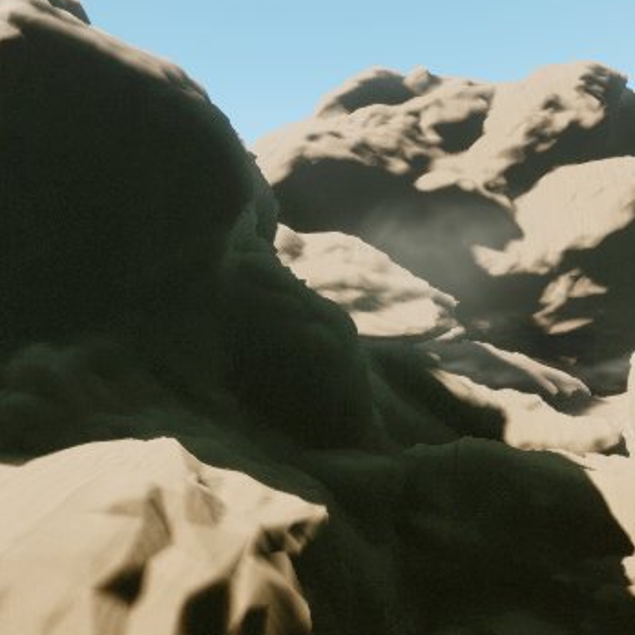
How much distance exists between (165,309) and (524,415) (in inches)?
1017

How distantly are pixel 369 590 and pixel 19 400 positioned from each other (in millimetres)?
8735

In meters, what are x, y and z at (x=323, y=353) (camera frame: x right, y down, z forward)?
(0.24, 1.42, 22.79)

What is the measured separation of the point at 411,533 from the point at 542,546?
162 inches

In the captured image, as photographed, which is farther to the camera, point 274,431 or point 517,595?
point 274,431

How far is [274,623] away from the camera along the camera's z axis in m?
8.29

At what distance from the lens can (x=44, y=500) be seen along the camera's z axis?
9.23 metres

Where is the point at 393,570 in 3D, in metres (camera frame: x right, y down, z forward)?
(2.04, 6.86, 15.70)

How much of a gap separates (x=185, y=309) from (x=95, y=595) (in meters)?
14.3

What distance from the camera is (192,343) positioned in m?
20.1

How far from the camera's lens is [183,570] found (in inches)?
329

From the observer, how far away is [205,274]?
22.7 metres

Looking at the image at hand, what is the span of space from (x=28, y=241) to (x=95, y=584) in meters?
13.5

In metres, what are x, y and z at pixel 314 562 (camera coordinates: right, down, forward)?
(-0.05, 4.36, 10.27)

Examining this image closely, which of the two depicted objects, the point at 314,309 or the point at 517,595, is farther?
the point at 314,309

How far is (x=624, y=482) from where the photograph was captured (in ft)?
54.5

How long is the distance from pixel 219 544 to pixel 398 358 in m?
29.5

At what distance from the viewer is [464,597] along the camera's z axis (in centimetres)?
1666

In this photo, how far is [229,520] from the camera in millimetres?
9521

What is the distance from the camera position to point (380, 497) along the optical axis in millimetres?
18124

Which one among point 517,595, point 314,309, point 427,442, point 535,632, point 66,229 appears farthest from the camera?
point 427,442

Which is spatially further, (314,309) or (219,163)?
(314,309)

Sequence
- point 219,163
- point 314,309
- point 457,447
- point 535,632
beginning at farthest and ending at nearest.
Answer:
1. point 314,309
2. point 219,163
3. point 457,447
4. point 535,632
